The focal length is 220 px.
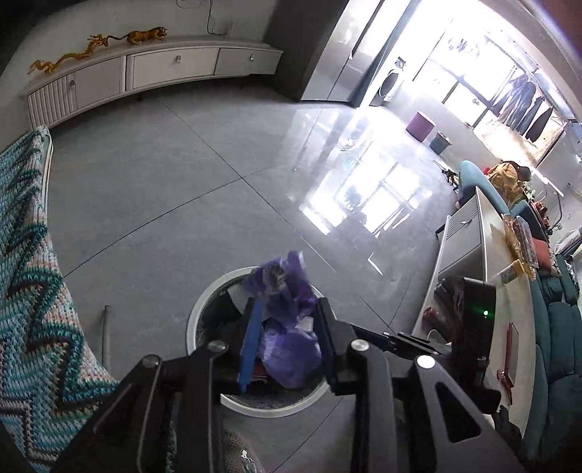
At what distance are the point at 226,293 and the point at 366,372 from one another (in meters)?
0.335

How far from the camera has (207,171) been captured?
82.5 cm

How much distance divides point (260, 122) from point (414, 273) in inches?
46.12

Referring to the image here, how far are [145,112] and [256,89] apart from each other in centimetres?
93.7

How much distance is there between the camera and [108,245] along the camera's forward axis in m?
0.529

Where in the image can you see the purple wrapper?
[291, 320]

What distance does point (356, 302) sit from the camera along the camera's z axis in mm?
740

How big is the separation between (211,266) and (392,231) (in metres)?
0.869

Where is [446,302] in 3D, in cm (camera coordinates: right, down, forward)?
(59.5, 21.5, 66.3)

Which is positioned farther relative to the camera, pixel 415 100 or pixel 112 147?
pixel 415 100

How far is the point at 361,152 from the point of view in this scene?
4.642 feet

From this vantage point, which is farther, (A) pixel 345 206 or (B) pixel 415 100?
(B) pixel 415 100

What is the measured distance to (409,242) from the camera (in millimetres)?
1054

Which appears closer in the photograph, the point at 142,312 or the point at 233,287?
the point at 233,287

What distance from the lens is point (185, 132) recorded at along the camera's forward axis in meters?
0.915

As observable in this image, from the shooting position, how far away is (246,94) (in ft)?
4.448

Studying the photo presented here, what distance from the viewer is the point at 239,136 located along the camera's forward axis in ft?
3.352

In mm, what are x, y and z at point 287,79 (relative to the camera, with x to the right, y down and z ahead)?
(-1, -1339, 1446)
